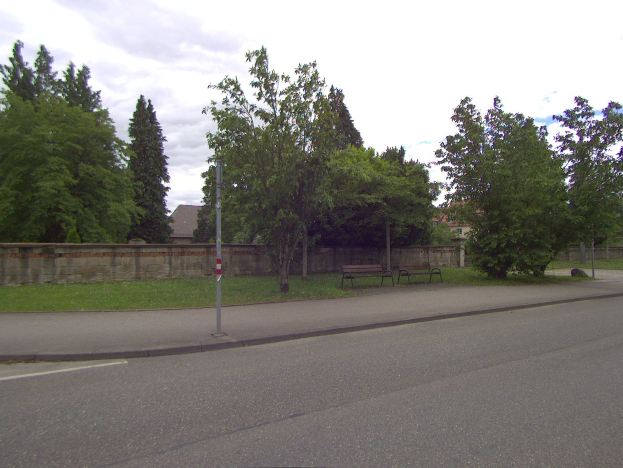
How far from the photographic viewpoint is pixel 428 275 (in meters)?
17.1

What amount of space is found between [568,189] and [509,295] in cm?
788

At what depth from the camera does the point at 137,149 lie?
47.2m

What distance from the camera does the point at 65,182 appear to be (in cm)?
2927

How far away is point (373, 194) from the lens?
16528mm

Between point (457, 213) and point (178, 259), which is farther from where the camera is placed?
point (457, 213)

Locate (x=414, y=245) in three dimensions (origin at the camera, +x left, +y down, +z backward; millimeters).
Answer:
(-6232, 651, -23561)

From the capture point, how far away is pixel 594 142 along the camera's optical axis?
16.5 meters

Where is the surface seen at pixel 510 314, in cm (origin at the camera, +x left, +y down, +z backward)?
(-451, 176, -894)

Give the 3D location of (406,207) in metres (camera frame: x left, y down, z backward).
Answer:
(-4.36, -1.17, -17.95)

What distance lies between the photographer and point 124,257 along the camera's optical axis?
44.4 ft

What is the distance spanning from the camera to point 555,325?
7.46 meters

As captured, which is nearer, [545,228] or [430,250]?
[545,228]

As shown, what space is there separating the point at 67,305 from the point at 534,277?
17277 mm

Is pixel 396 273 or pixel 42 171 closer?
pixel 396 273

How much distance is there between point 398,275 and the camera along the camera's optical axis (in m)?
17.0

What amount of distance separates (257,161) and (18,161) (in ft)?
90.3

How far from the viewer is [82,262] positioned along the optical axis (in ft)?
41.8

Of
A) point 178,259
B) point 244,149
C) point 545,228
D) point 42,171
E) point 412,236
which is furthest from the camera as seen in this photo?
point 42,171

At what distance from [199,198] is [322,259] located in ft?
175

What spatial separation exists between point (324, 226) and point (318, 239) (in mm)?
1161

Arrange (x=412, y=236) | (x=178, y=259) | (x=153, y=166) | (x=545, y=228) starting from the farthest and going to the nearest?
(x=153, y=166), (x=412, y=236), (x=545, y=228), (x=178, y=259)

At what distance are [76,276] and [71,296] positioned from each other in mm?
3343
